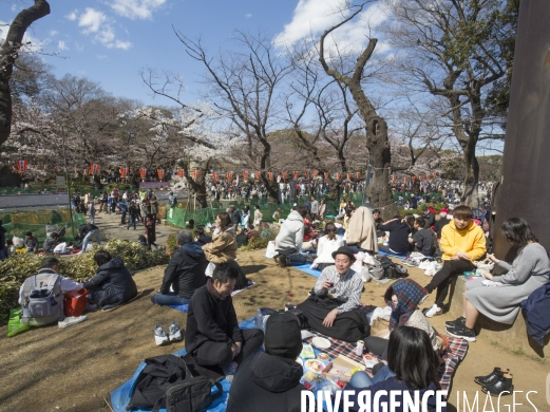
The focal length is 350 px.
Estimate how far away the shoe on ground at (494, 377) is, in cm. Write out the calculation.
Opposite edges: (477, 383), (507, 368)
True span across the view ≈ 32.5 cm
Span in the image = √((507 − 477)² + (383 − 368)²) = 34 px
Depth = focal length × true span ÷ span in the image = 350 × 32.5 ÷ 34 = 334.6 cm
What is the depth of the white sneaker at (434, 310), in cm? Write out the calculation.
Opposite edges: (424, 314), (442, 308)
True span across the view ≈ 26.9 cm
Span in the image = √((442 − 424)² + (314 − 308)²) = 19 px
Depth = focal length × true span ÷ span in the image = 350 × 26.9 ÷ 19 = 495.5 cm
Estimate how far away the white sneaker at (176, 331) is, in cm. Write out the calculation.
Opposite edges: (173, 321), (173, 342)
True span across the view ≈ 25.5 cm
Span in the image = 342 − 321 = 21 px
Depth = focal length × true span ÷ span in the image = 350 × 25.5 ÷ 21 = 425.0 cm
